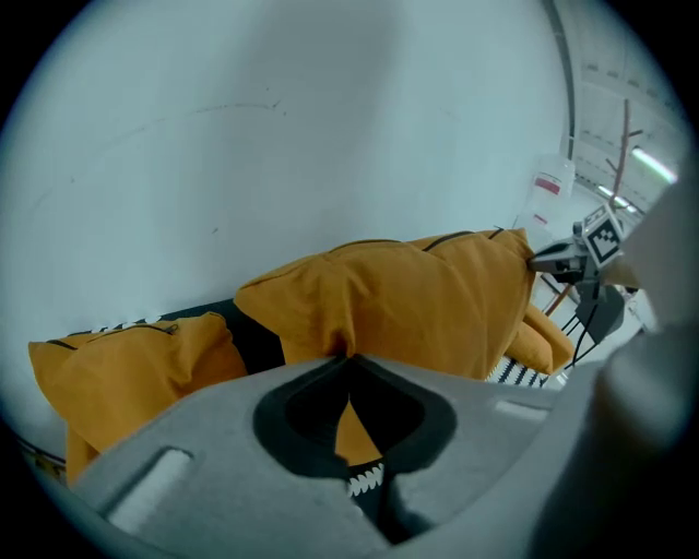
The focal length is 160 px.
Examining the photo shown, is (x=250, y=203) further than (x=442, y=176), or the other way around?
(x=442, y=176)

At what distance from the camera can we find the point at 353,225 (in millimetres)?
303

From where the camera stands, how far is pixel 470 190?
0.404 m

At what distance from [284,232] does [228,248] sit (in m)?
0.091

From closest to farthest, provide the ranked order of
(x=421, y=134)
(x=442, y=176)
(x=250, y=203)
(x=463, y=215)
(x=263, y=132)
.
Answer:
(x=263, y=132) < (x=250, y=203) < (x=421, y=134) < (x=442, y=176) < (x=463, y=215)

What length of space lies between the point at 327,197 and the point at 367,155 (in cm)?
9.7

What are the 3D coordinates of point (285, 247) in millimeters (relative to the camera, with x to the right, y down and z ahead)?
(-108, -50, 266)

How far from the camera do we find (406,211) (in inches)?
13.47

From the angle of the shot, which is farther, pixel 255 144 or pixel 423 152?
pixel 423 152

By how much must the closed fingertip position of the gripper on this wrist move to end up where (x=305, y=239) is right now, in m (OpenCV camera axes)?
(-0.085, -0.117, 0.165)

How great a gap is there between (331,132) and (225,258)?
0.811ft

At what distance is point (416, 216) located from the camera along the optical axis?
0.365 meters

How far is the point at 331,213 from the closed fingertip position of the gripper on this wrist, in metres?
0.229

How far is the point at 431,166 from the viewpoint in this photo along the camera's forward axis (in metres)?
0.298

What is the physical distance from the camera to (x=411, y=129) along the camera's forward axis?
0.752 feet

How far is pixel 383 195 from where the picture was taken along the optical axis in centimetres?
29.4

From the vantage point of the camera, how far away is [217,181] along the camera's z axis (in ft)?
0.534

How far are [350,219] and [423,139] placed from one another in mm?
221

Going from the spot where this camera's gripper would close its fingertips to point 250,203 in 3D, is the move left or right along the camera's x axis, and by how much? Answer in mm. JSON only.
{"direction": "left", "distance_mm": 148}

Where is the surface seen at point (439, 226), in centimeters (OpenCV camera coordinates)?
(26.0, -14.5, 43.2)

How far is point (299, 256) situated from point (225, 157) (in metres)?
0.189

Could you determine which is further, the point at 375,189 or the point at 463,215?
the point at 463,215

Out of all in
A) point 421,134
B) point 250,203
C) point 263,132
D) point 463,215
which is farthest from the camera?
point 463,215

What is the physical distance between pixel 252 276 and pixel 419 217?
1.271ft

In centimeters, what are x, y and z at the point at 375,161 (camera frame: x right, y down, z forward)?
(4.3, -19.6, 24.4)

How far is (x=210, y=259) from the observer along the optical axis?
0.691ft
